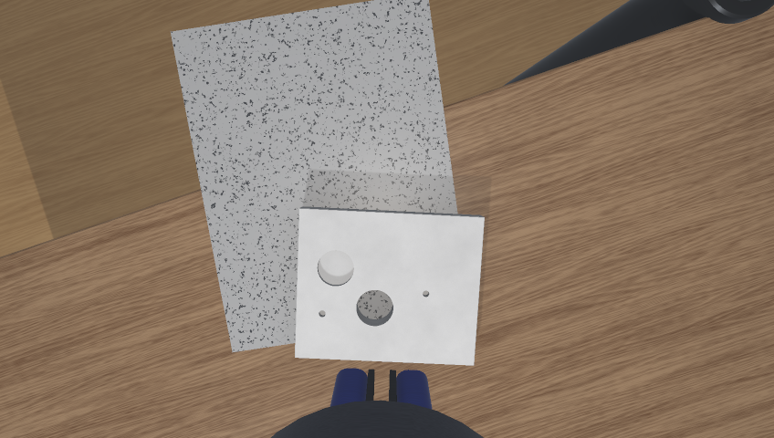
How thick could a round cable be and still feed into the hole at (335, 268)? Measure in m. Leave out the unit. 0.040
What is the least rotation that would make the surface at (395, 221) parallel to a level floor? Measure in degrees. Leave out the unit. 0
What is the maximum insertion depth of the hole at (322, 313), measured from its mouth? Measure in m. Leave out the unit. 0.007
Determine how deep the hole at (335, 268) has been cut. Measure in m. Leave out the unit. 0.006
